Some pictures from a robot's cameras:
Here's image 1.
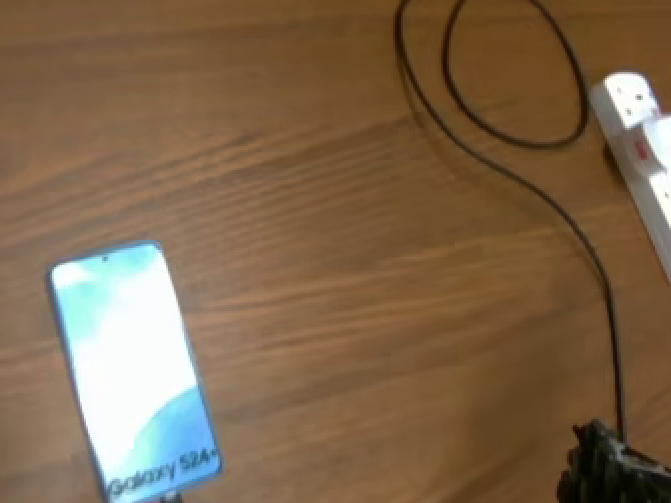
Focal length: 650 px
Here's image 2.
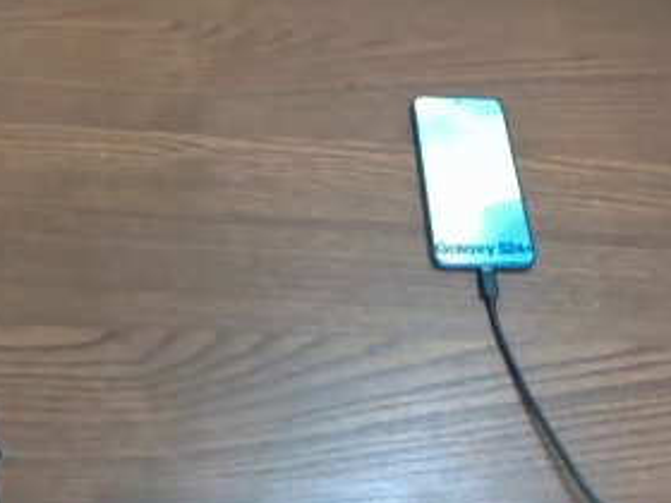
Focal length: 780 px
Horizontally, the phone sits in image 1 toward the left.
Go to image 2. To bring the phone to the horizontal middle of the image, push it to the left.
